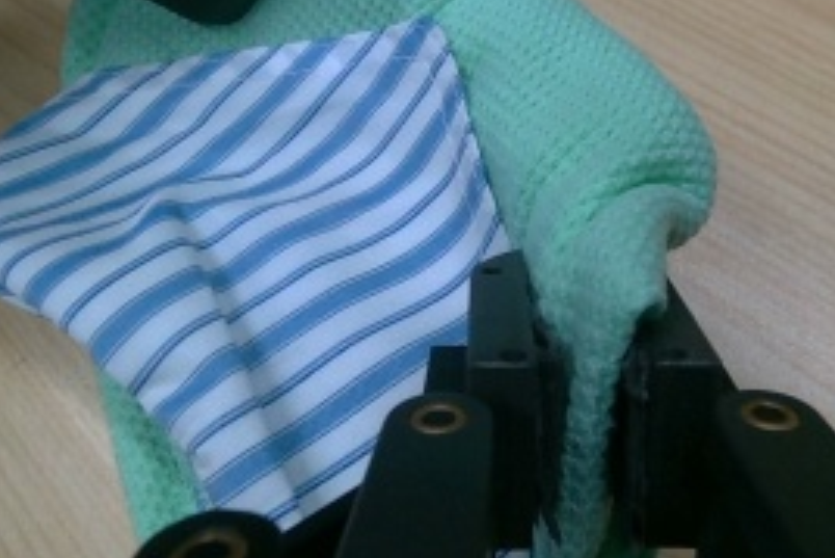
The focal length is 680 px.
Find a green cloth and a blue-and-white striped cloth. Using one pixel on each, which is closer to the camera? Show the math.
Green cloth: pixel (593, 141), depth ≈ 9.2 cm
Blue-and-white striped cloth: pixel (232, 210), depth ≈ 12.5 cm
Comparison: 9.2 < 12.5
Answer: green cloth
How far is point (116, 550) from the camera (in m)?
0.13
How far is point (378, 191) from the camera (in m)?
0.12
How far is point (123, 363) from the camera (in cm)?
10.3
